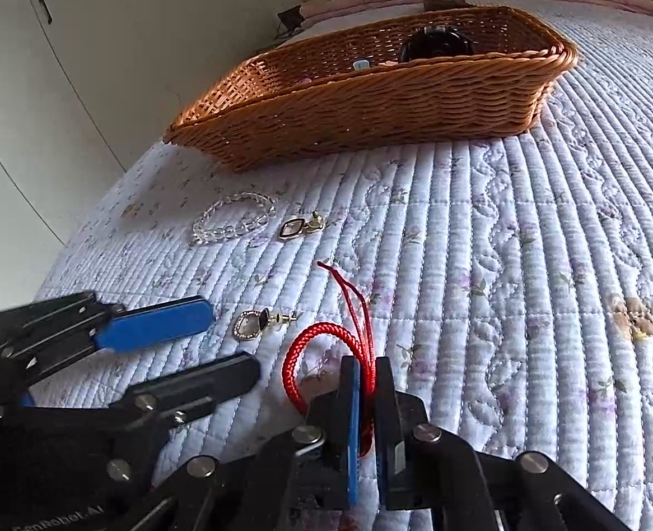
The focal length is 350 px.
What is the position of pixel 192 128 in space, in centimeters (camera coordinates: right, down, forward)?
(-9.4, -9.4, 21.1)

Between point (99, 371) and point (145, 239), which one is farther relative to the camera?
point (145, 239)

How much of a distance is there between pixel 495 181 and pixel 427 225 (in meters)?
0.048

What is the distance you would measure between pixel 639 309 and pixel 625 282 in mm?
14

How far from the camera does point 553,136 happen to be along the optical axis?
17.7 cm

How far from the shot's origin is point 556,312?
0.352 feet

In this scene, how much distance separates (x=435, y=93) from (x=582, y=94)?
0.529 feet

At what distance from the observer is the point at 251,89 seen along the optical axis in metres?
0.322

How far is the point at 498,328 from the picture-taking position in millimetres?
115

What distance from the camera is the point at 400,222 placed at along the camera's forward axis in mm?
168

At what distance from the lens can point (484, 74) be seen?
13.9 cm

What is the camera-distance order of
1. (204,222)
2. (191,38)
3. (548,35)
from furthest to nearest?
(191,38) > (204,222) > (548,35)

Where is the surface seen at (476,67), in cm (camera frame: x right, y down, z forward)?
(7.0, -9.8, 13.7)

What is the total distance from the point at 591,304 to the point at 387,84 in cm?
14.2

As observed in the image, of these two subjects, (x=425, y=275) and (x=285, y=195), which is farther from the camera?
(x=285, y=195)

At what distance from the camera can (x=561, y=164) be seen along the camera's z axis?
0.158 m

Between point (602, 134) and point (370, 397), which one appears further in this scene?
point (602, 134)

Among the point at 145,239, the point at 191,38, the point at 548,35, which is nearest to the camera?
the point at 548,35

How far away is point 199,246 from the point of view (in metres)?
0.219

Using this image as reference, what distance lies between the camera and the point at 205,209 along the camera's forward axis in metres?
0.252

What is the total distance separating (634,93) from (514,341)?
290 millimetres

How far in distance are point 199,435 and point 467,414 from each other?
10.8 cm

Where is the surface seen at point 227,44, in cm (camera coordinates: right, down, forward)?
(-53.3, -111.2, 143.7)
